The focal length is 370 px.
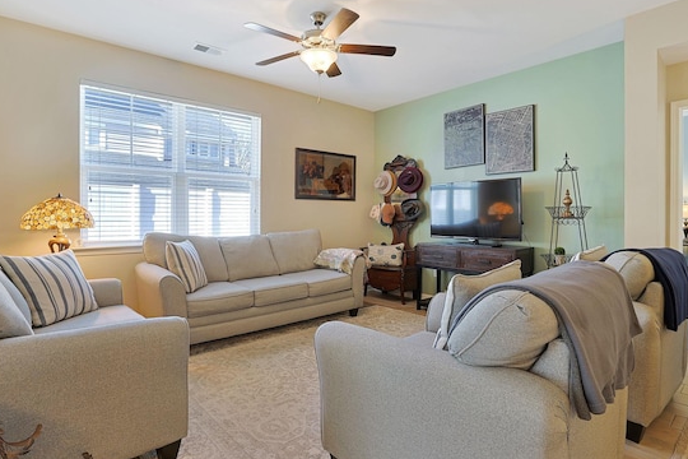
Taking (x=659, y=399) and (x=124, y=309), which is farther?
(x=124, y=309)

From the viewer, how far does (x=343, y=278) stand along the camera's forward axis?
159 inches

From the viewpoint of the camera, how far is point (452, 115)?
4692mm

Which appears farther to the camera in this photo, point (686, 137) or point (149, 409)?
point (686, 137)

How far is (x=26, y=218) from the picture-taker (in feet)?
9.52

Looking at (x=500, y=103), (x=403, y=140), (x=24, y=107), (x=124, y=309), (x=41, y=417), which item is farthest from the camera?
(x=403, y=140)

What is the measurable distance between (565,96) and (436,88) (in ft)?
5.01

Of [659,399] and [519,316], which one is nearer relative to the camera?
[519,316]

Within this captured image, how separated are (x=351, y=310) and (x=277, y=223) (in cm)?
147

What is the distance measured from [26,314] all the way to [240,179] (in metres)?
2.67

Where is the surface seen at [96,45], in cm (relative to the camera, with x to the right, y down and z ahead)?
(-232, -173, 344)

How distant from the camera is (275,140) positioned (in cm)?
469

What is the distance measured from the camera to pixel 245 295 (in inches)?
131

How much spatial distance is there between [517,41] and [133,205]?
13.3 ft

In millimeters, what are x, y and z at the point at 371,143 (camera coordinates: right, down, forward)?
(432, -1356, 5759)

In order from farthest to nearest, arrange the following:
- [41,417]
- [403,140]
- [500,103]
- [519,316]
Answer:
[403,140], [500,103], [41,417], [519,316]

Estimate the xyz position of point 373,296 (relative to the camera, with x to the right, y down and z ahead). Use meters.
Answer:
(0.42, 0.92, 5.20)

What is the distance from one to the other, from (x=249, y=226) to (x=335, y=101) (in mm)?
2180

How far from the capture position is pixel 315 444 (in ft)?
6.26

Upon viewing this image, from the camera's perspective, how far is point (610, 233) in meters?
3.51

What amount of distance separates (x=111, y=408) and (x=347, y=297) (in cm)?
271

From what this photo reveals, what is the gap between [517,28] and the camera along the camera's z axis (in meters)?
3.11

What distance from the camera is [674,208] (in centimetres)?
320
